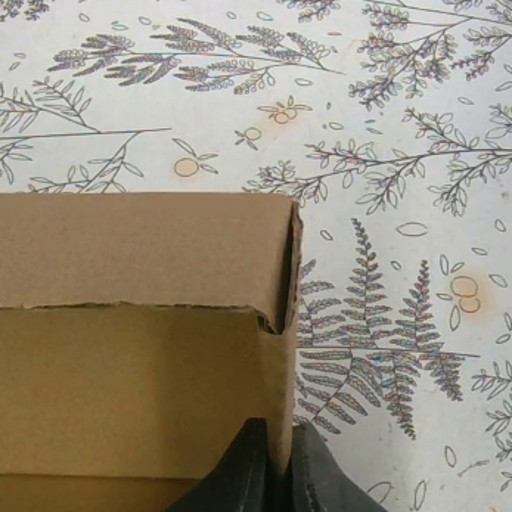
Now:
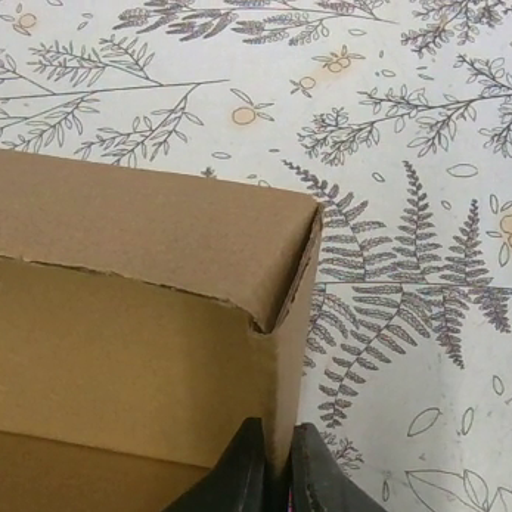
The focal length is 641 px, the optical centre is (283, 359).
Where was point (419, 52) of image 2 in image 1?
[367, 104]
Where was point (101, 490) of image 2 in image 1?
out of view
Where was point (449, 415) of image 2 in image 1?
[401, 489]
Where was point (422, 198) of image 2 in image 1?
[371, 258]
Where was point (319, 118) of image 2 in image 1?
[265, 172]
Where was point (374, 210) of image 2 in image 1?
[322, 270]
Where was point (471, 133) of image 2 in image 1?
[420, 190]
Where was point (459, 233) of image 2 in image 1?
[409, 296]
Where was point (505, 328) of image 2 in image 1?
[457, 396]
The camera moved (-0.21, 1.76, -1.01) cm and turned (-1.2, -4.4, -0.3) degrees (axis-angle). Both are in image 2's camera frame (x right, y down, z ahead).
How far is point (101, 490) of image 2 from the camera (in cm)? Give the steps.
In image 1: out of view, so can't triangulate
Depth by eye ≈ 17.8 cm
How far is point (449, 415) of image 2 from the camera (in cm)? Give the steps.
In image 1: (401, 489)
Lens distortion: small
Without the rotation = (401, 489) rotated by (1.2, 4.4, 0.3) degrees = (451, 478)
Parallax in y = 478 - 415 = 63 px
Pixels from centre = 478 - 359 = 119 px
Depth = (focal length * move down - pixels from centre * move ahead) / parallax = (641 * 1.76 - 119 * (-1.01)) / 63 = (1128.16 - (-120.19)) / 63 = 1248.35 / 63 = 19.8 cm
